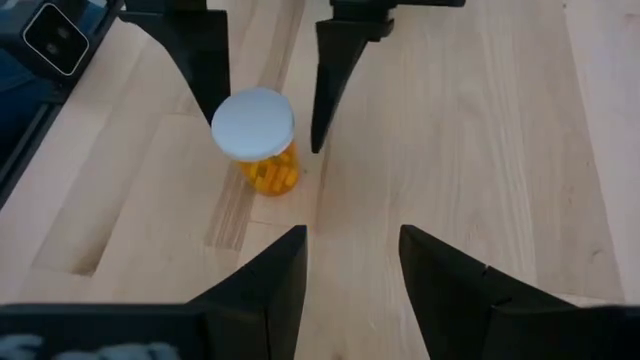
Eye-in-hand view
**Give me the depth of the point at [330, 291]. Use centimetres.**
20.0 centimetres

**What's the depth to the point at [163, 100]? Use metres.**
0.270 metres

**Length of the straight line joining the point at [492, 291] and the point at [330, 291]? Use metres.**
0.148 metres

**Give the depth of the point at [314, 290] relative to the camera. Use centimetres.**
20.0 centimetres

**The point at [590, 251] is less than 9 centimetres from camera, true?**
No

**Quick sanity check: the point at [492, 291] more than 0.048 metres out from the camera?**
Yes

